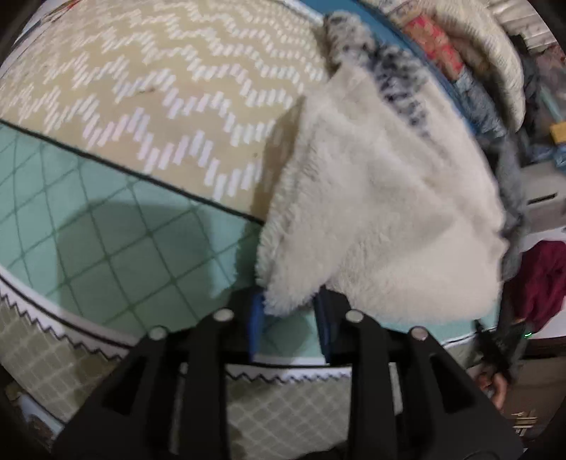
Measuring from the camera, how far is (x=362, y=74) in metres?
0.150

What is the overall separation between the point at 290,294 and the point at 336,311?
0.89 inches

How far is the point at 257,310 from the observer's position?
0.086 metres

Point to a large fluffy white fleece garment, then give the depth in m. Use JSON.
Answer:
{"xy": [382, 197], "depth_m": 0.125}

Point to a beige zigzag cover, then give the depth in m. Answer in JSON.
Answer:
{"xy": [159, 88], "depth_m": 0.098}

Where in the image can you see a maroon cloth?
(545,276)

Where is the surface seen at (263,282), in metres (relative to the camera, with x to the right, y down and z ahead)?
(-0.011, 0.028, 0.101)

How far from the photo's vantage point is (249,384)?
3.79 inches

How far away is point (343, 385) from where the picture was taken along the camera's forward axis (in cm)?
12.6

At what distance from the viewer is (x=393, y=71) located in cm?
16.7

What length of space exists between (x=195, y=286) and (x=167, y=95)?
11.1 centimetres

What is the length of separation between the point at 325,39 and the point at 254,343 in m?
0.300

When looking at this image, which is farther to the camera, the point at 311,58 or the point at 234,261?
the point at 311,58

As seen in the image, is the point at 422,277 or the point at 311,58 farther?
the point at 311,58

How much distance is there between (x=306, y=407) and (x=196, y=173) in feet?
0.537

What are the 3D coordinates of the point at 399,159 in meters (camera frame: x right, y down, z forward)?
(0.083, -0.048, 0.141)

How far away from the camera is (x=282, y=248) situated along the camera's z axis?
0.100m

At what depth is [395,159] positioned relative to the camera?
5.29 inches

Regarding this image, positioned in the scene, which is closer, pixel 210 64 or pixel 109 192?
pixel 109 192

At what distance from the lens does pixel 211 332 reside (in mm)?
66
